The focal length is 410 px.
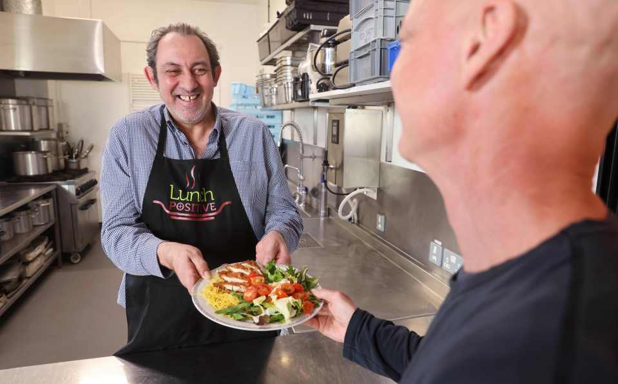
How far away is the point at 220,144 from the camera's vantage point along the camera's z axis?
64.9 inches

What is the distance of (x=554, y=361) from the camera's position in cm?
34

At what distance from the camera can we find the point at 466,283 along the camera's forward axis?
0.44 metres

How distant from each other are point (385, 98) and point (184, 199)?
1.17 metres

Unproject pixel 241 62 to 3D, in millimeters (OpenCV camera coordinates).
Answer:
(-963, -1865, 5945)

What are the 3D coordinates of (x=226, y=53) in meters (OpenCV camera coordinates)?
(-1.17, -1.97, 5.86)

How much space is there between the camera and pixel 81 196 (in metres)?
4.41

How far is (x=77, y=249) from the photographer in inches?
172

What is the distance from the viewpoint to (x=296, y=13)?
263 cm

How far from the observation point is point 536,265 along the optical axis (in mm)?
370

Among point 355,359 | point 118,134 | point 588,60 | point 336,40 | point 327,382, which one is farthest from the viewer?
point 336,40

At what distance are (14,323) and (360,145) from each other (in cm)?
297

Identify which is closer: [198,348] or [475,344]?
[475,344]

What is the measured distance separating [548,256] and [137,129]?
4.98ft

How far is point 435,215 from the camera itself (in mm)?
1991

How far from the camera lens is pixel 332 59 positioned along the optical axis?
2.39m

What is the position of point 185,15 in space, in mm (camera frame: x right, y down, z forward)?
(-1684, -2399, 5633)

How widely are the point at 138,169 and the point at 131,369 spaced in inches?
27.7

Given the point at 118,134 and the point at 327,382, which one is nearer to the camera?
the point at 327,382

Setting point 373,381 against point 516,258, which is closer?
point 516,258

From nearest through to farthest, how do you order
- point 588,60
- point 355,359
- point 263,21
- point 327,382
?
point 588,60
point 355,359
point 327,382
point 263,21

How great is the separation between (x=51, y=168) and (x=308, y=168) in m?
2.90

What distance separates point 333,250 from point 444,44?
215 cm
